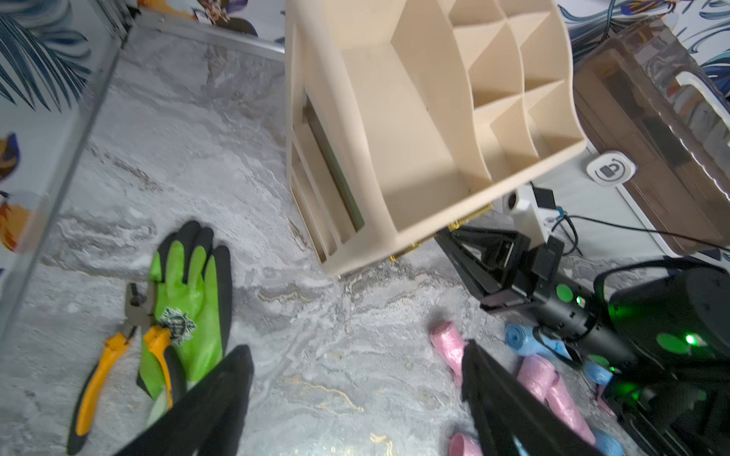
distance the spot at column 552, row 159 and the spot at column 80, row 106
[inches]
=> Approximately 23.3 inches.
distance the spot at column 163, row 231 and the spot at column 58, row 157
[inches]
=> Approximately 7.0 inches.
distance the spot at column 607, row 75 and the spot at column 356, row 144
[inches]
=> Approximately 18.6 inches.
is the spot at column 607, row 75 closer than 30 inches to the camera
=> Yes.
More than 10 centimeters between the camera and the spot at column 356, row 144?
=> Yes.
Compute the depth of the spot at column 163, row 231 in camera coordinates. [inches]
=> Approximately 13.3 inches.
